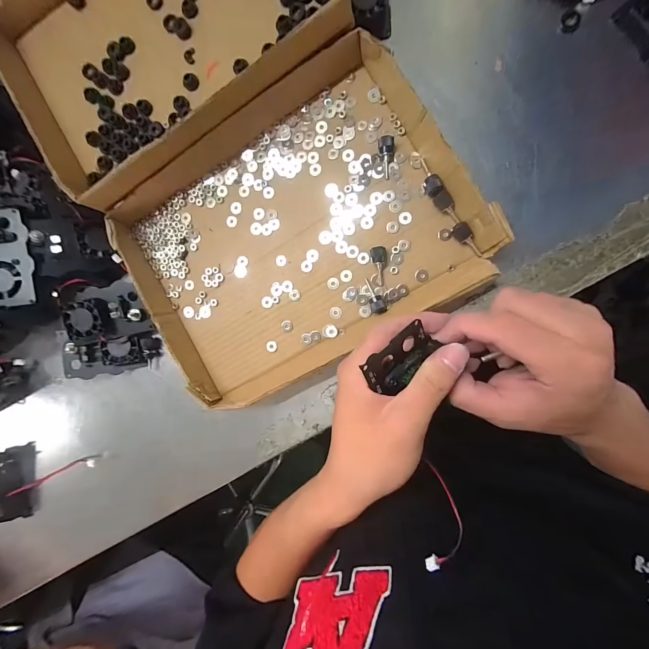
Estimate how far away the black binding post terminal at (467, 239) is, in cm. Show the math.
Edge pixels: (452, 227), (482, 256)
Actual size ~ 3.8 cm
Apparent size = sqrt((482 - 452)**2 + (256 - 227)**2) = 42 px
Focal length ~ 300 px
Depth = focal length * actual size / apparent size = 300 * 3.8 / 42 = 27.1 cm
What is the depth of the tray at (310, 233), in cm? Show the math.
Edge pixels: (166, 347), (450, 146)
Actual size ~ 34.1 cm
Apparent size = sqrt((450 - 166)**2 + (347 - 146)**2) = 348 px
Depth = focal length * actual size / apparent size = 300 * 34.1 / 348 = 29.4 cm
